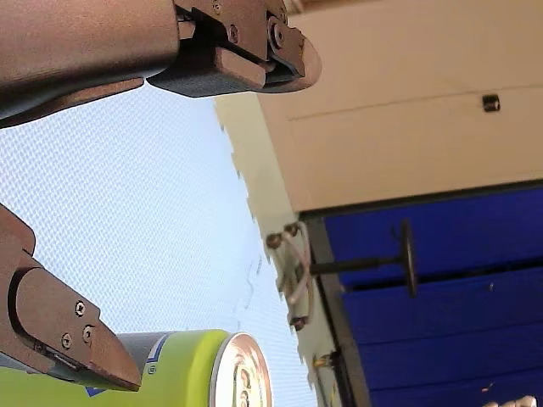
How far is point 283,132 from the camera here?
2644 mm

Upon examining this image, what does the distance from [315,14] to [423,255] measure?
133.0 cm

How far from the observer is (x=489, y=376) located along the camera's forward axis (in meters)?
3.210

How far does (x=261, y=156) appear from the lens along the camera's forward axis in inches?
101.09

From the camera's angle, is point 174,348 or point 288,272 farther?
point 288,272

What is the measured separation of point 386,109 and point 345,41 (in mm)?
359

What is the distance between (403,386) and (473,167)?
163.9 centimetres

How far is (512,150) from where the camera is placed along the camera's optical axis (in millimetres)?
2332

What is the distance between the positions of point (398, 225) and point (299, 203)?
508 millimetres

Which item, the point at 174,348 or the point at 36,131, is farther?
the point at 36,131

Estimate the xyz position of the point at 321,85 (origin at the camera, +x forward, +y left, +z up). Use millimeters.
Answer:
(2460, -401, 654)

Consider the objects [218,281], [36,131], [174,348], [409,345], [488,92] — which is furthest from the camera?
[409,345]

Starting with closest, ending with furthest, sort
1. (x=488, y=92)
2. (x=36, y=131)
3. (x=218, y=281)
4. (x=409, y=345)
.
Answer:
(x=36, y=131) < (x=218, y=281) < (x=488, y=92) < (x=409, y=345)

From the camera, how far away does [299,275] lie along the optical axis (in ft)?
8.502

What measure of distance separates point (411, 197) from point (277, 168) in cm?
66.6

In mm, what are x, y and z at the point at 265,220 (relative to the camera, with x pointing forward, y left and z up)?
(2517, -152, 53)

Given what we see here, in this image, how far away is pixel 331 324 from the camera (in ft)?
10.759

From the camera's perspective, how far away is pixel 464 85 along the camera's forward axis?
2.244 meters

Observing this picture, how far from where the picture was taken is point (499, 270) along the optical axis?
272.8 cm

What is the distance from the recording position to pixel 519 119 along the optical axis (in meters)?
2.237

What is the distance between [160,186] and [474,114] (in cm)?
220.7

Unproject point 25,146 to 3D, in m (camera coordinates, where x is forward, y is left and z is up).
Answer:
(0.327, 0.125, 0.052)

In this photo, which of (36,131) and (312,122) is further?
(312,122)
